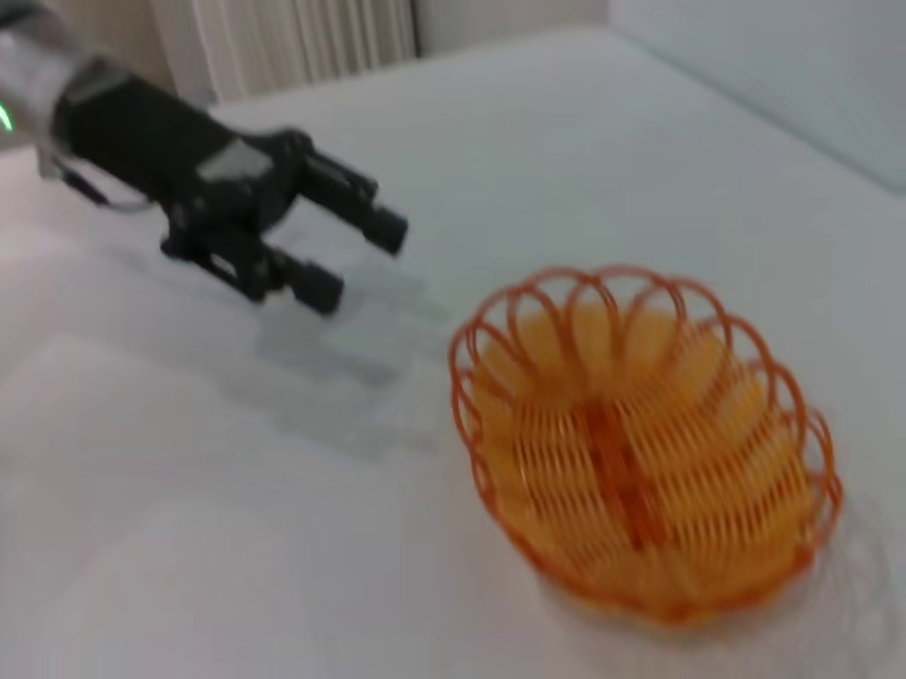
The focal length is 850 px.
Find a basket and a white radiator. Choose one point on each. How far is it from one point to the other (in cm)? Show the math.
Basket: pixel (653, 459), depth ≈ 34.6 cm
White radiator: pixel (262, 45), depth ≈ 156.3 cm
Gap across the image ≈ 72.9 cm
Depth gap = 156.3 - 34.6 = 121.7 cm
Total distance = sqrt(gap across the image^2 + depth gap^2) = sqrt(72.9^2 + 121.7^2) = 141.9 cm
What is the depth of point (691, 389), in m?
0.360
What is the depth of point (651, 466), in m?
0.343
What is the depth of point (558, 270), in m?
0.473
